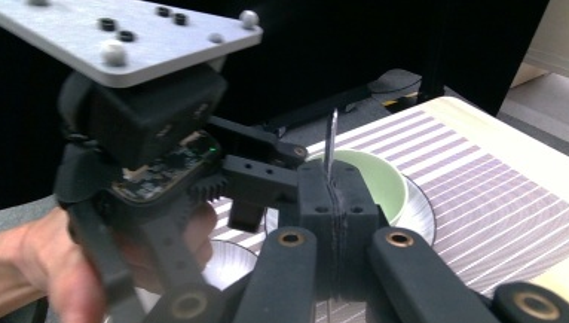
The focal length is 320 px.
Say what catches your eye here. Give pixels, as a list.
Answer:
- handle [332, 140]

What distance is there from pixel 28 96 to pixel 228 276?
41.11 inches

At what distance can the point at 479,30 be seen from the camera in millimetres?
1246

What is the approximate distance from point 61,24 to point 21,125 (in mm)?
1217

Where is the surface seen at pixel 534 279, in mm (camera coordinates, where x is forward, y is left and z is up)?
(297, -239, -113)

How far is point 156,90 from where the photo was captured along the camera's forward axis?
118 mm

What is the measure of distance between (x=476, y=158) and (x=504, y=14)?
1.028 metres

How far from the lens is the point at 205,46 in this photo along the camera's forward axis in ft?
0.399

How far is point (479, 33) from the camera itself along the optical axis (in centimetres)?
125.2

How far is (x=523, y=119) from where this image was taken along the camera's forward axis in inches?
60.09

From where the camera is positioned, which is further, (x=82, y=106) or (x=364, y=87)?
(x=364, y=87)

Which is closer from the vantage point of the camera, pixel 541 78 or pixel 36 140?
pixel 36 140

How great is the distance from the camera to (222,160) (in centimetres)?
15.6

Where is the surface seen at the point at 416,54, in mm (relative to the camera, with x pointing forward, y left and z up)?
(1613, -671, 542)

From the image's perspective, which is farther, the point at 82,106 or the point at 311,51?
the point at 311,51

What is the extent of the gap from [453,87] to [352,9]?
1.925 feet

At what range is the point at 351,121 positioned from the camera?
5.716 feet

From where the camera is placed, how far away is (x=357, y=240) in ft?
0.254
